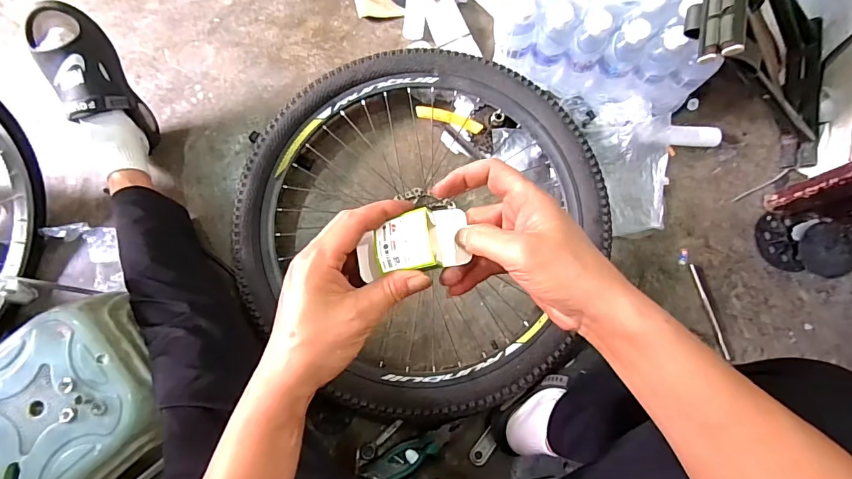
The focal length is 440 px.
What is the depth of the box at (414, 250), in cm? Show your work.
Endpoints: (356, 247), (465, 226)
Actual size ≈ 8.6 cm
Size in pixels = √((465 − 356)² + (247 − 226)²) = 111 px
Depth = focal length × actual size / size in pixels = 440 × 8.6 / 111 = 34.1 cm
